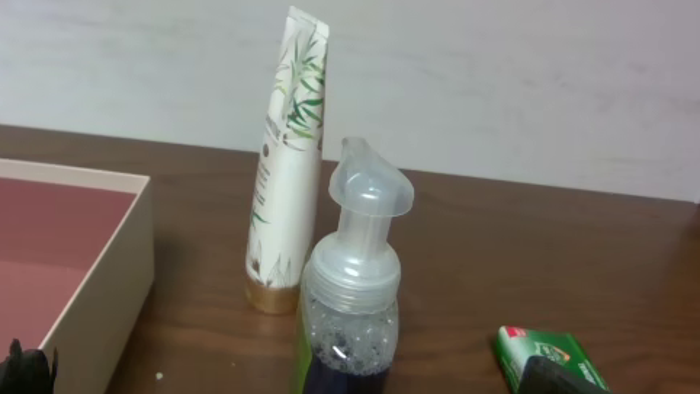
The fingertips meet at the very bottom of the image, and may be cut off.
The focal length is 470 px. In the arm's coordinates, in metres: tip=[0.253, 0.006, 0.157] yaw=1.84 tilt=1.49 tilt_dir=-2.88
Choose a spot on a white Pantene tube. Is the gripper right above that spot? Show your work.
White Pantene tube: pixel (292, 143)
Where the gripper would land: below the image
Offset right in the image: about 0.006 m
Offset up in the image: about 0.213 m
Image right, in the arm's axes = (cos(yaw), sin(yaw)) = (cos(1.84), sin(1.84)) = (-0.266, 0.964)
Image up, in the arm's axes = (-sin(yaw), cos(yaw)) = (-0.964, -0.266)
Move = offset right * image right + offset up * image up = 0.006 * (-0.266, 0.964) + 0.213 * (-0.964, -0.266) = (-0.207, -0.051) m
New position = tip + move = (0.253, 0.006) + (-0.207, -0.051) = (0.046, -0.045) m
Length of the move = sqrt((-0.207)^2 + (-0.051)^2) = 0.213 m
Lined up (within 0.02 m)? 0.213 >= 0.02, so no
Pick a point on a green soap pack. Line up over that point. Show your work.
Green soap pack: pixel (522, 343)
Where the gripper would land: below the image
Offset right in the image: about 0.170 m
Offset up in the image: about 0.173 m
Image right, in the arm's axes = (cos(yaw), sin(yaw)) = (cos(1.84), sin(1.84)) = (-0.266, 0.964)
Image up, in the arm's axes = (-sin(yaw), cos(yaw)) = (-0.964, -0.266)
Move = offset right * image right + offset up * image up = 0.170 * (-0.266, 0.964) + 0.173 * (-0.964, -0.266) = (-0.212, 0.118) m
New position = tip + move = (0.253, 0.006) + (-0.212, 0.118) = (0.041, 0.124) m
Length of the move = sqrt((-0.212)^2 + 0.118^2) = 0.243 m
Lined up already (within 0.02 m)? 0.243 >= 0.02, so no
